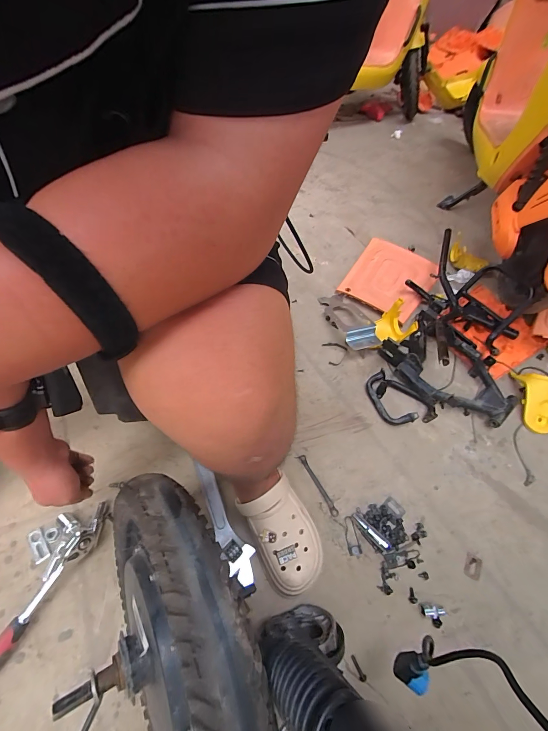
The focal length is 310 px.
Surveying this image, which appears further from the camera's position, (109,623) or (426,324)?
(426,324)

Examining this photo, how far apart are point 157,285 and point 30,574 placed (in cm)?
67.5

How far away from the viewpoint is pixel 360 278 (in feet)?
3.337

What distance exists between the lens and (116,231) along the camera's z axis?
0.147 m

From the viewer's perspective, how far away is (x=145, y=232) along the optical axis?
0.151m

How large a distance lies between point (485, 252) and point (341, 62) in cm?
115.0

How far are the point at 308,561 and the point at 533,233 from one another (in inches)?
39.02

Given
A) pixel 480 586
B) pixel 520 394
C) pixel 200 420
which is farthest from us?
pixel 520 394

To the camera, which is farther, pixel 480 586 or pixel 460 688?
pixel 480 586

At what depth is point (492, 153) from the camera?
42.55 inches

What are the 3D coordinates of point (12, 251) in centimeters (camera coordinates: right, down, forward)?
(-11.5, -5.0, 13.8)

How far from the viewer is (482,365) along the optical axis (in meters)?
0.833

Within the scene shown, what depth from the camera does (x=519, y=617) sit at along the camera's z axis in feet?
1.965

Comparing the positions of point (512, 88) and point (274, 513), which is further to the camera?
point (512, 88)

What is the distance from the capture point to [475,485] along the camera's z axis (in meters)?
0.696

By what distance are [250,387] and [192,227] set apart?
0.096 meters

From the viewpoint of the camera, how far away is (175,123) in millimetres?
172

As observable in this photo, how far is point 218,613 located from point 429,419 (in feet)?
2.184

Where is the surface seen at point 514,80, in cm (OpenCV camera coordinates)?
(85.9, -102.1, 112.3)

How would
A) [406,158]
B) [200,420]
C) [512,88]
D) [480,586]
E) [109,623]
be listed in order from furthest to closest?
1. [406,158]
2. [512,88]
3. [480,586]
4. [109,623]
5. [200,420]

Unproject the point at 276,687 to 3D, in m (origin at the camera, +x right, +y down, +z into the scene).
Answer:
(0.002, 0.255, 0.249)

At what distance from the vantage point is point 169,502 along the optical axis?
0.327 m

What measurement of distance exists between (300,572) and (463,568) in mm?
333
